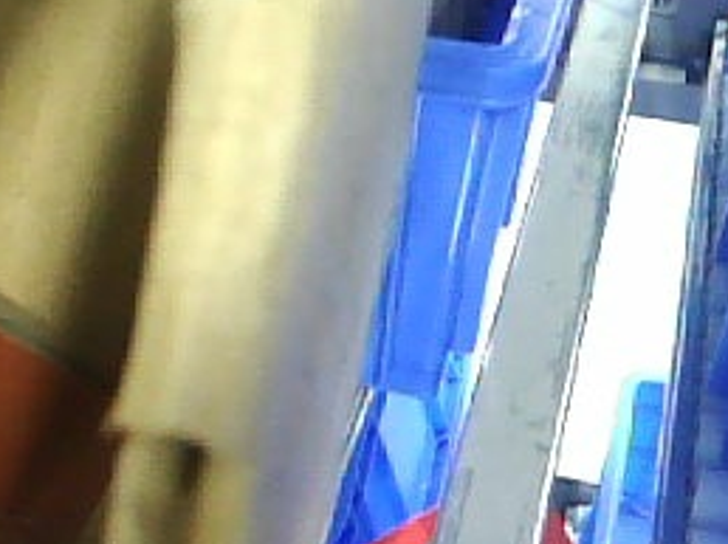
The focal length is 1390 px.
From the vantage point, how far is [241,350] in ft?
0.274

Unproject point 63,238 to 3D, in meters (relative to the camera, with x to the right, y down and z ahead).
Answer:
(-0.057, -0.007, 0.260)

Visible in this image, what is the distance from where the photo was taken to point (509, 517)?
1.695 ft

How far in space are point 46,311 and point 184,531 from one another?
177mm

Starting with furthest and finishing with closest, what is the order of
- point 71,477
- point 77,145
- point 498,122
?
point 498,122, point 77,145, point 71,477

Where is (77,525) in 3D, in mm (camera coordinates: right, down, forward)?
(-35, 31, 168)

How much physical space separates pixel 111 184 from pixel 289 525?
14.7 cm

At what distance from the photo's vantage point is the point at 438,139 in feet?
1.874

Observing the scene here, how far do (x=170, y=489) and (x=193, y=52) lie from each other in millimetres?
27

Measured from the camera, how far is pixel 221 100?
0.282 feet

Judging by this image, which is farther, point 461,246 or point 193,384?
point 461,246

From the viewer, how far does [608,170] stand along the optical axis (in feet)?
2.244

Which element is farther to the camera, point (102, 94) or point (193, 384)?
point (102, 94)

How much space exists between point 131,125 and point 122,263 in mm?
28

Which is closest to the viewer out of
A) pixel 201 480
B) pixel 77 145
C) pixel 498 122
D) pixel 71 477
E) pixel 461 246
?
pixel 201 480

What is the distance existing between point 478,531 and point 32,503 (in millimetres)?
372

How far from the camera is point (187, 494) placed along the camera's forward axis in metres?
0.081

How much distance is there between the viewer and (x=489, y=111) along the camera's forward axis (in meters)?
0.554

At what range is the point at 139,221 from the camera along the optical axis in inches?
10.09

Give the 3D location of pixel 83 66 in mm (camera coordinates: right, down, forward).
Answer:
(-56, -41, 276)

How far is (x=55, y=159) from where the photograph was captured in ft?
0.880

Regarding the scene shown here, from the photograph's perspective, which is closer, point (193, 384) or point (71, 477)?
point (193, 384)

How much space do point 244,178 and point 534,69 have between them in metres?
0.473
